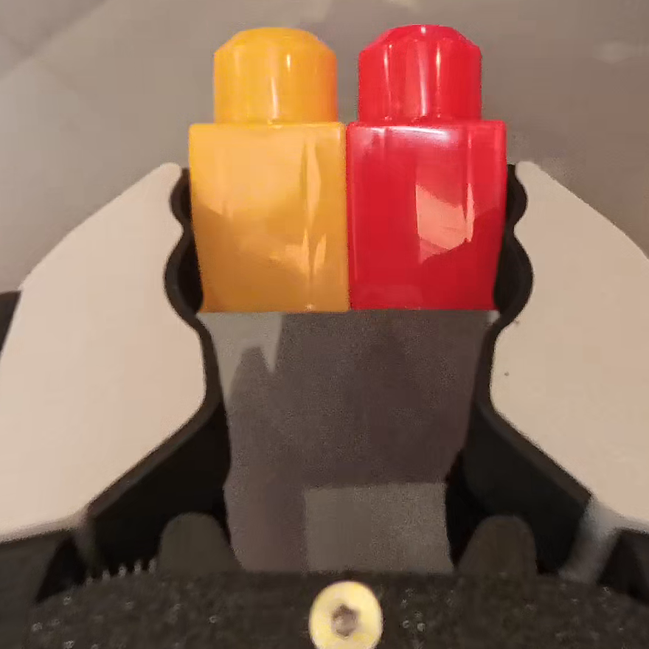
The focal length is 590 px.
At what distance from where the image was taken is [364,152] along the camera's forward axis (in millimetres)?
112

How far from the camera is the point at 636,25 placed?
0.656 ft

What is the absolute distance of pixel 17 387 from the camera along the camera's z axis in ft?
0.259

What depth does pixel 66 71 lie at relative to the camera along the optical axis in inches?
9.13
